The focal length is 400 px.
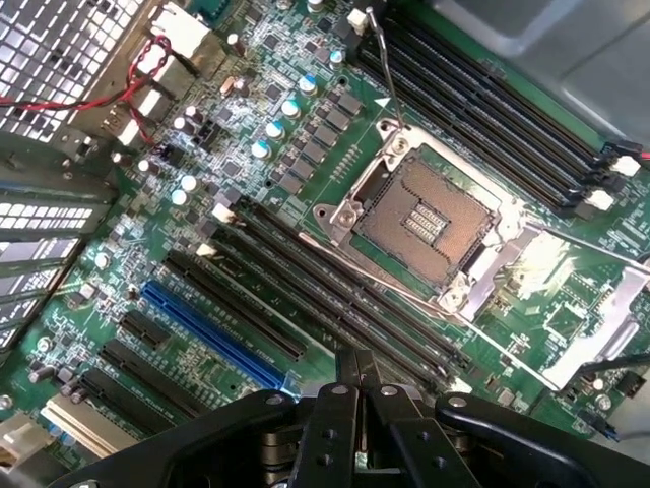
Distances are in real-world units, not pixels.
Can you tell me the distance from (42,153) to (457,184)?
20.1 centimetres

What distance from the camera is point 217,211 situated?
198 millimetres

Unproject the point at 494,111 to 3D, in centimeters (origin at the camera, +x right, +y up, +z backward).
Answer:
(8.7, 7.0, -20.3)

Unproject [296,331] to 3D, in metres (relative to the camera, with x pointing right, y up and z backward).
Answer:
(-0.015, -0.045, -0.217)

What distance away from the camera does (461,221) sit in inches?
8.26

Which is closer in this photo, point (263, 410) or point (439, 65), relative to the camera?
point (263, 410)

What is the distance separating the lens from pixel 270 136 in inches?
8.11

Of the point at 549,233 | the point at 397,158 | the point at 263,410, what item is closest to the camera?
the point at 263,410

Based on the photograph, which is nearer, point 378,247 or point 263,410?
point 263,410

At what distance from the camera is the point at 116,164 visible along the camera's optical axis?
0.218 metres

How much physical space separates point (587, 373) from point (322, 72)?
0.659 feet

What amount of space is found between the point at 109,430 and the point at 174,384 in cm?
4.3

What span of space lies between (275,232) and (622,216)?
183 mm

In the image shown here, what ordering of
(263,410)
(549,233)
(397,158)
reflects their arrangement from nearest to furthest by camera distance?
(263,410) → (549,233) → (397,158)

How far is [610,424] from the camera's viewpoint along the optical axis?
0.697ft

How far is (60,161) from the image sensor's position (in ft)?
0.631

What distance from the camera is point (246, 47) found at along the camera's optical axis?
212 mm

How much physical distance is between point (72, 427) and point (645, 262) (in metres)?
0.313

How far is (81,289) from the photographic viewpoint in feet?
0.723

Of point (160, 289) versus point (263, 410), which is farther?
point (160, 289)

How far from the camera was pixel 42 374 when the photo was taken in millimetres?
217

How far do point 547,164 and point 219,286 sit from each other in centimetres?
18.4

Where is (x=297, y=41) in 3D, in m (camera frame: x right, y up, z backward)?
(-0.014, 0.110, -0.211)
